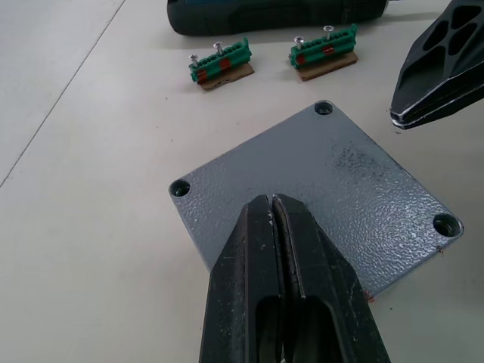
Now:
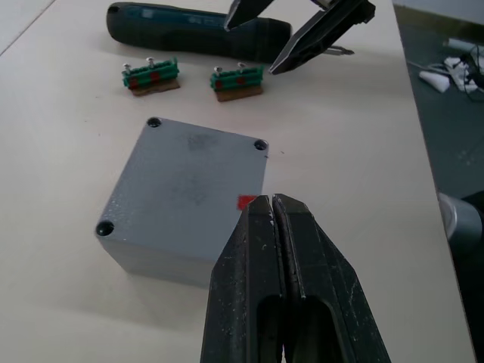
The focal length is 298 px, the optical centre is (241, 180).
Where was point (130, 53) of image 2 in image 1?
[196, 44]
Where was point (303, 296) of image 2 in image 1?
on the gripper
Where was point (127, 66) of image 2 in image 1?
[193, 57]
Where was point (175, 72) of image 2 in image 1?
[247, 56]
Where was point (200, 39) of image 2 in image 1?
[272, 10]
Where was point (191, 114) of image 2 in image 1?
[271, 101]
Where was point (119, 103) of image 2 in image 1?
[189, 102]
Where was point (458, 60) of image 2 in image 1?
out of view
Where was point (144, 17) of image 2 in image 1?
[206, 0]
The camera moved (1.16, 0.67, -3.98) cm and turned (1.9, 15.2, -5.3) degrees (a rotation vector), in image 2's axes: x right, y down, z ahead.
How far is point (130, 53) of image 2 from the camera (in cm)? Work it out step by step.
In image 1: (196, 44)
Lens distortion: small
Corrected for the turn = (196, 44) rotated by (-1.9, -15.2, 5.3) degrees = (125, 39)
Disparity in y = 39 − 53 = -14 px
Pixels from centre = 39 − 180 = -141 px
Depth = (focal length × move down − pixels from centre × move ahead) ÷ disparity = (298 × 0.67 − (-141) × (-3.98)) ÷ (-14) = (199.66 − 561.18) ÷ (-14) = -361.52 ÷ (-14) = 25.8 cm
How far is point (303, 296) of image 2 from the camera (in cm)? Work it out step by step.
In image 1: it moves with the camera, so can't triangulate
Depth ≈ 5.7 cm
